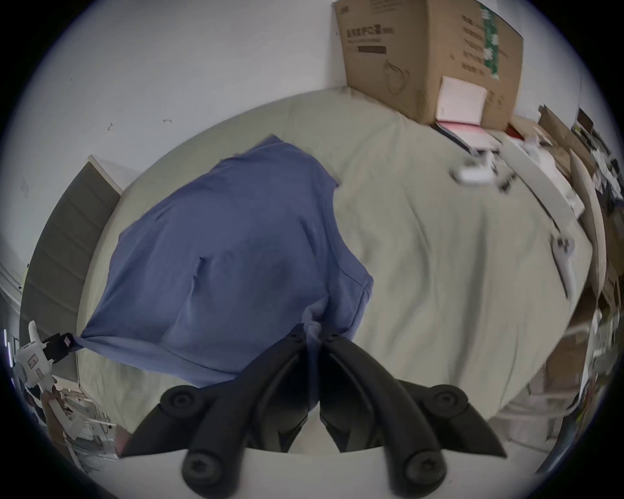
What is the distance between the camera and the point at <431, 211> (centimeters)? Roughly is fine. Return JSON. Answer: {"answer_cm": 23}
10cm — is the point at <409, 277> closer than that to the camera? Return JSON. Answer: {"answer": false}
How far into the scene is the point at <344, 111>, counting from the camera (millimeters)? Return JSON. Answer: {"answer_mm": 459}
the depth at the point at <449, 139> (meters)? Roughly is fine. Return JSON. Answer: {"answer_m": 0.32}
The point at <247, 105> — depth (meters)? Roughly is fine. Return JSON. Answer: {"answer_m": 0.68}
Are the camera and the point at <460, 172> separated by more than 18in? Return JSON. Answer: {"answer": false}
